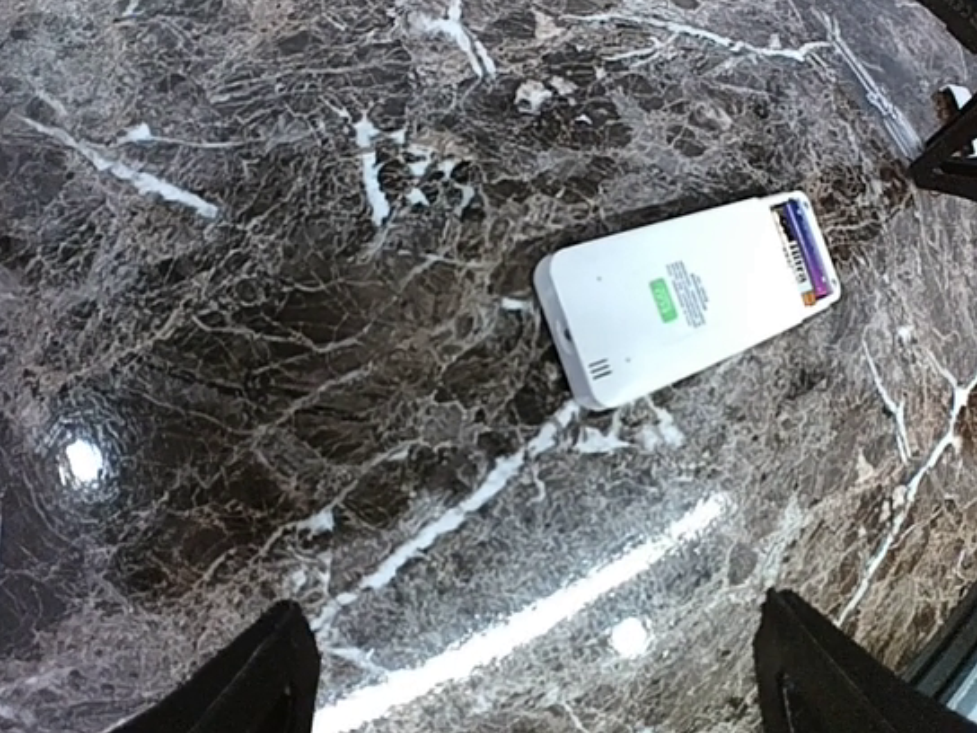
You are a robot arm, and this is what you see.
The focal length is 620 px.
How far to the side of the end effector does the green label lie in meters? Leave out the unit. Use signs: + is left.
-0.043
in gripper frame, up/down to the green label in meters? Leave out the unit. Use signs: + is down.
-0.007
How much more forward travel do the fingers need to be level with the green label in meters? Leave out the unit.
0.130
